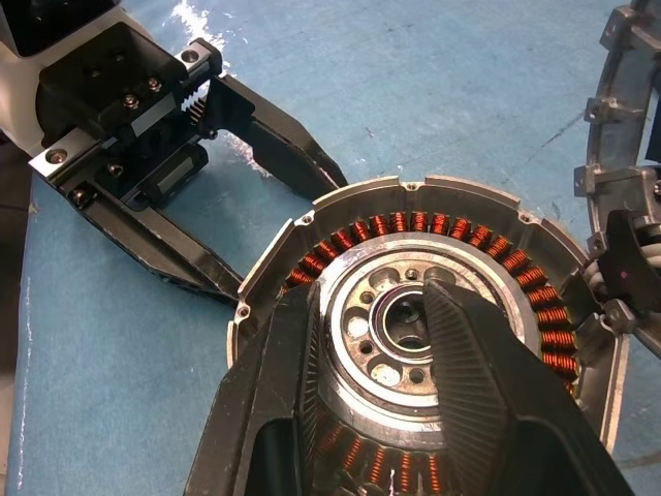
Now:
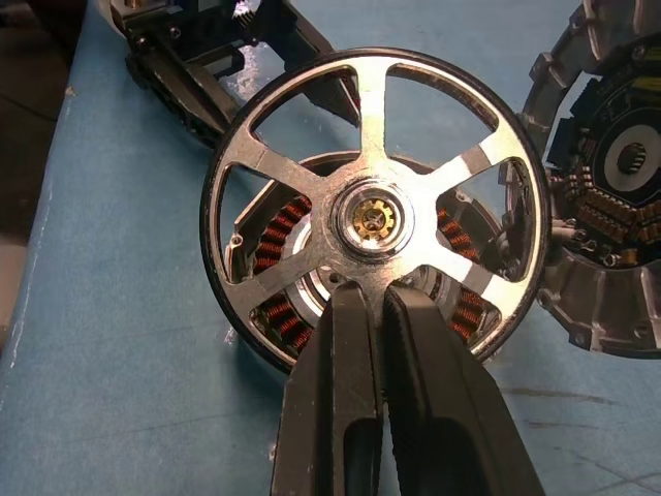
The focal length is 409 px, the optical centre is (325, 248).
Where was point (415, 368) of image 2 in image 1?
on the gripper
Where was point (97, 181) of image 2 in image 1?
[72, 306]
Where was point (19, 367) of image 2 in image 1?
out of view
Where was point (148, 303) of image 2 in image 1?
[152, 447]
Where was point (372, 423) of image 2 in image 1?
on the gripper
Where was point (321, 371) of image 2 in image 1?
on the gripper
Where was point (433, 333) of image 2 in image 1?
on the gripper
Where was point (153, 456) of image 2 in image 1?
out of view
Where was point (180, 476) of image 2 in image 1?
out of view
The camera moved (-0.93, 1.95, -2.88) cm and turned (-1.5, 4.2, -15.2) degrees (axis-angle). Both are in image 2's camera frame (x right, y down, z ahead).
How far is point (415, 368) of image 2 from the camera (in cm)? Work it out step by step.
In image 1: it moves with the camera, so can't triangulate
Depth by eye ≈ 6.8 cm
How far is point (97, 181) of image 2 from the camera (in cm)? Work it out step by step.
In image 1: (72, 306)
Lens distortion: small
Corrected for the turn = (72, 306) rotated by (1.5, -4.2, 15.2) degrees = (24, 222)
Parallax in x = 24 - 97 = -73 px
Pixels from centre = 24 - 325 = -301 px
Depth = (focal length · move right - pixels from centre · move ahead) / parallax = (409 · (-0.93) - (-301) · (-2.88)) / (-73) = (-380.37 - 866.88) / (-73) = -1247.25 / (-73) = 17.1 cm
